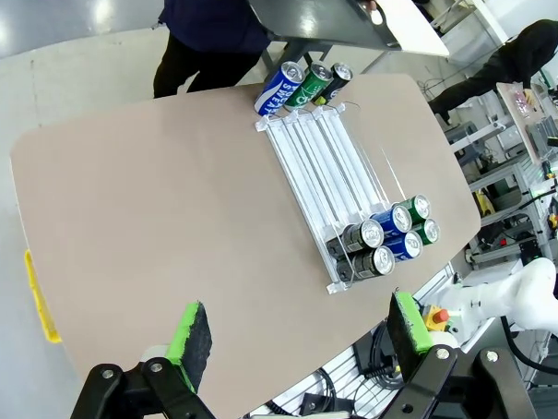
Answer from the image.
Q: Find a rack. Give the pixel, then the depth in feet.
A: (315, 162), 2.4 feet
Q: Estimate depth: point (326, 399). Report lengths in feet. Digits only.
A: 2.3
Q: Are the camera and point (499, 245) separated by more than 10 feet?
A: Nope.
